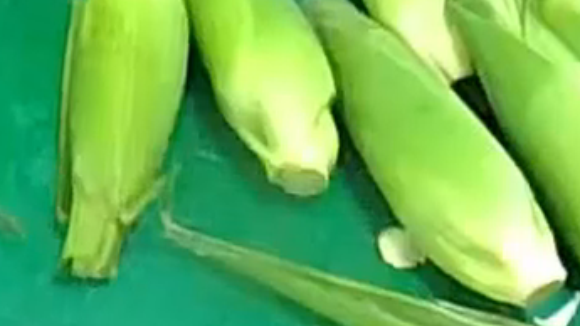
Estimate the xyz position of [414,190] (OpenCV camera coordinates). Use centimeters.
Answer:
(6.6, 1.5, 65.6)

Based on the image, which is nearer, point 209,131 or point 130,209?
point 130,209

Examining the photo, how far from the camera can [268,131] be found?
68.0 centimetres

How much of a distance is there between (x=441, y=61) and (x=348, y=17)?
6.2 cm

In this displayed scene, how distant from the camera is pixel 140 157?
0.66m

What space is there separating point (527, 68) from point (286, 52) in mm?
134

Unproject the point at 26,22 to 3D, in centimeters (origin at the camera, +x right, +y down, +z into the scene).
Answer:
(-16.9, -9.0, 78.0)

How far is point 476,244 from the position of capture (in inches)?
25.08

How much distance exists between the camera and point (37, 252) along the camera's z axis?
654mm

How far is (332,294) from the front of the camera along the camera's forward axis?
2.056ft

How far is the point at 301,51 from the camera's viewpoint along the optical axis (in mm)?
704

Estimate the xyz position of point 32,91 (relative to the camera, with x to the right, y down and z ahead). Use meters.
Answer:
(-0.155, -0.043, 0.732)

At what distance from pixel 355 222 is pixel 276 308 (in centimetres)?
7.4

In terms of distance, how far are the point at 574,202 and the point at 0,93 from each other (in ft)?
1.11

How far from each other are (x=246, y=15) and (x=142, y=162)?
0.11 metres

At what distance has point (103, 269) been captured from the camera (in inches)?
25.17

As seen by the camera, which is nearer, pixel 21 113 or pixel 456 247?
pixel 456 247

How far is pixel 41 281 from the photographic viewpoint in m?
0.64

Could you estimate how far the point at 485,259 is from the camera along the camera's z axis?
2.081ft

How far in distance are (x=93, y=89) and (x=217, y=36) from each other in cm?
8.6

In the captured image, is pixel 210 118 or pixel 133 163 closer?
pixel 133 163
